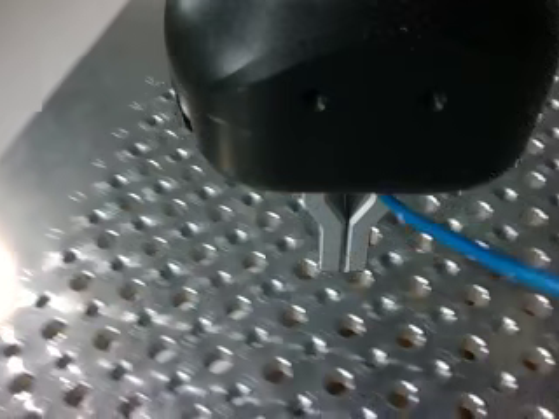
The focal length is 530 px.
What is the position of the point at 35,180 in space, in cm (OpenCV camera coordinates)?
(-10.6, -1.2, 23.9)

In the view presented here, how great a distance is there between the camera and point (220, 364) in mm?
175

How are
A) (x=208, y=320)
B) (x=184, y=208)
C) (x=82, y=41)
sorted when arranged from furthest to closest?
1. (x=82, y=41)
2. (x=184, y=208)
3. (x=208, y=320)

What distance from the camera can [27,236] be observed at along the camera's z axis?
0.218 m

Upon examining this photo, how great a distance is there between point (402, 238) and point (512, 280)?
0.042 metres

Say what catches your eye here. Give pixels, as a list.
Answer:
- blue cable [533,278]

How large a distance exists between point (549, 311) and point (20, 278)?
7.53 inches

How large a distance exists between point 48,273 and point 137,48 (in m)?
0.148

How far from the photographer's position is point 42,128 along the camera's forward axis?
0.261 m

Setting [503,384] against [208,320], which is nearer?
[503,384]

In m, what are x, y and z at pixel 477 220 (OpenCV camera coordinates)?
(0.077, 0.004, 0.202)

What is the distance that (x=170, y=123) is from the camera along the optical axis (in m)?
0.256

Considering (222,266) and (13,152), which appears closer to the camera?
(222,266)

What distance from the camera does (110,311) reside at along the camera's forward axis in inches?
7.55

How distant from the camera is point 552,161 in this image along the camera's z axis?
219 mm

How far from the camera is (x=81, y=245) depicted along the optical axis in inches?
8.37

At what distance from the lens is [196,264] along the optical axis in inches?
7.94

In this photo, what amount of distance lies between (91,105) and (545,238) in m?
0.215
